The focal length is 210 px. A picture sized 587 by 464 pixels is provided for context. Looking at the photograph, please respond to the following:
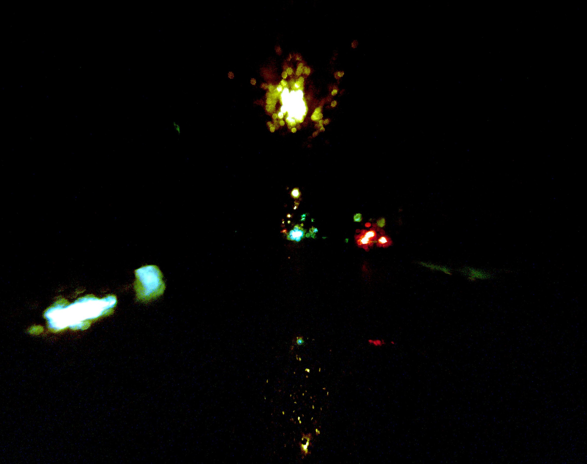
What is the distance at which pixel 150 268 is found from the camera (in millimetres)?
3947

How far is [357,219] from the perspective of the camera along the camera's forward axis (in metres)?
24.8

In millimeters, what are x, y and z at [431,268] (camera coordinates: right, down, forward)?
(4305, 1068, 6509)

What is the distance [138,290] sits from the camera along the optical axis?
400 cm

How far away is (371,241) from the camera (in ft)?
43.8

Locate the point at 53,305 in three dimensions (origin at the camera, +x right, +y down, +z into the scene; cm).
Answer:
(-265, 78, 227)

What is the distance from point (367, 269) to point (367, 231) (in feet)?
51.8

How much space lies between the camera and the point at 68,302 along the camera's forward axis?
2395 millimetres

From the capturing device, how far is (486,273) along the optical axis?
4.81m

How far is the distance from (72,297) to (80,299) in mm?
81

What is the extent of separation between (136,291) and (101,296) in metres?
1.31

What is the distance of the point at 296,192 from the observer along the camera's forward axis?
37.8 m

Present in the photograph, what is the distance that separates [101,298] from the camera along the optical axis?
108 inches

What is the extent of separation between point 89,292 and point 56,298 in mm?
386

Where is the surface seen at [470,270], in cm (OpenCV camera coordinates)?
(458, 95, 536)

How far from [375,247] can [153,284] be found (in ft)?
39.7

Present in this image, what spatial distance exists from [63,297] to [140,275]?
1407 millimetres

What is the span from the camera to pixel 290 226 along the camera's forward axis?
1615 inches
